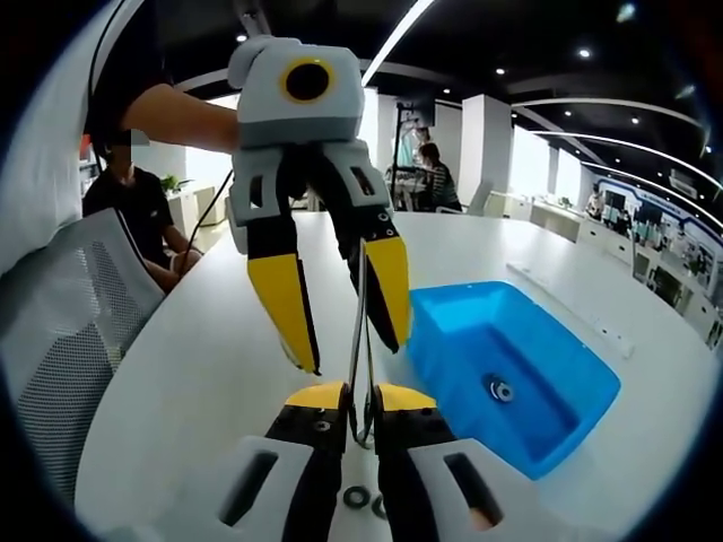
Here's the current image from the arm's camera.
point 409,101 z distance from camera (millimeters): 1553
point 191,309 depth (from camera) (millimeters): 234
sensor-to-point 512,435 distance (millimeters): 76
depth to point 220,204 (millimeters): 3636
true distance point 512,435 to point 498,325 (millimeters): 161
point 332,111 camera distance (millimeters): 112
